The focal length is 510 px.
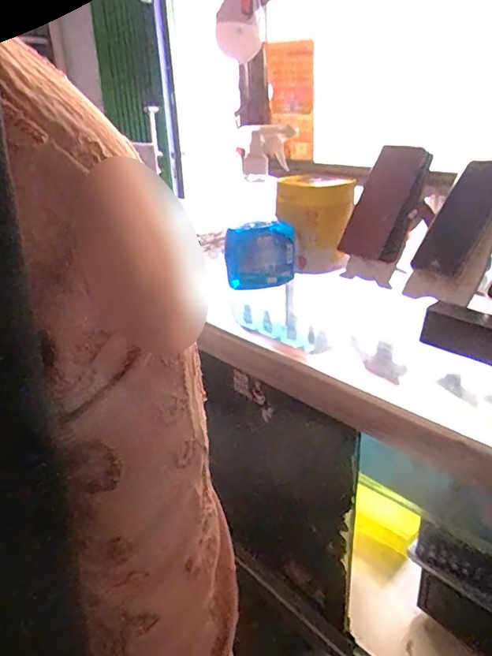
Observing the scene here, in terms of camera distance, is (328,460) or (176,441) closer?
(176,441)

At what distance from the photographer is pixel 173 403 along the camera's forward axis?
0.747 ft

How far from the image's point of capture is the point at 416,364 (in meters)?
0.646

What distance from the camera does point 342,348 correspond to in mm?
741

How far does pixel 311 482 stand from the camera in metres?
0.559

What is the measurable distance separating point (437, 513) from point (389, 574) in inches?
10.15

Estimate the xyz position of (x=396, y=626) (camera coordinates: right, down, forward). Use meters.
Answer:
(0.189, 0.373, 0.639)

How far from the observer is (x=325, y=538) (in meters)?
0.568

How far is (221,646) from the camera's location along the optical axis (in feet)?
0.993

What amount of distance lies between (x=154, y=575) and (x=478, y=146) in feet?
2.099

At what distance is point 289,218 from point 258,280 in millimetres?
122

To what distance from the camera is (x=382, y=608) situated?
26.18 inches

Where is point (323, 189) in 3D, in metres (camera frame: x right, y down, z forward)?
(0.116, -0.206, 0.764)

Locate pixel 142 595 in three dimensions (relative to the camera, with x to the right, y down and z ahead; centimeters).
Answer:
(-5.3, 13.8, 26.3)

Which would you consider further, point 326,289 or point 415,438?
point 326,289

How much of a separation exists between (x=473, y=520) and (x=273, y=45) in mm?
743

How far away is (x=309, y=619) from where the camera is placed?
0.622 meters

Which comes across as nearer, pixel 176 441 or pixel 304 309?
pixel 176 441

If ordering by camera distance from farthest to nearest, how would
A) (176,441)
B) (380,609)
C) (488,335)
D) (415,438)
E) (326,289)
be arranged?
(326,289) > (380,609) > (488,335) > (415,438) > (176,441)

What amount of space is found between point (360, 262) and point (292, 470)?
31.6cm

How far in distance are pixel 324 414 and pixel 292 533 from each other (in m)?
0.192

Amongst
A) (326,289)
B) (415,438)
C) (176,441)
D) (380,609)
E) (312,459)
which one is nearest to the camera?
(176,441)

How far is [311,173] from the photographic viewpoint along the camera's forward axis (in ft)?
2.610
